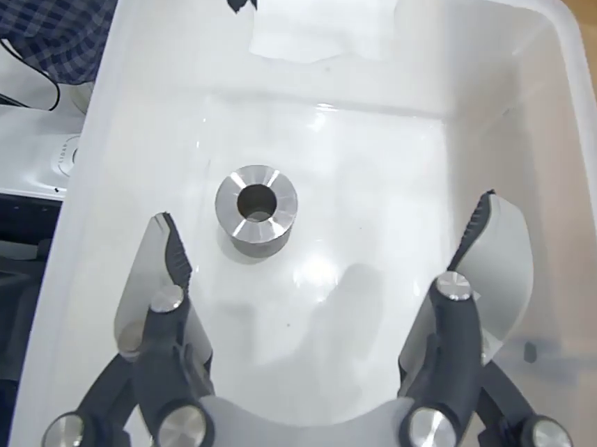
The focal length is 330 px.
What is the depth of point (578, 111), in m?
0.137
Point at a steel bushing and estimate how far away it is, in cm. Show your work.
Location: (256, 209)
Edge pixels: (215, 210), (296, 210)
Size in pixels = 296 − 215 = 81 px
Actual size ≈ 3.7 cm
Depth = focal length × actual size ÷ size in pixels = 330 × 3.7 ÷ 81 = 15.1 cm
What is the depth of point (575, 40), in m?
0.146
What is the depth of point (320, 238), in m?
0.205
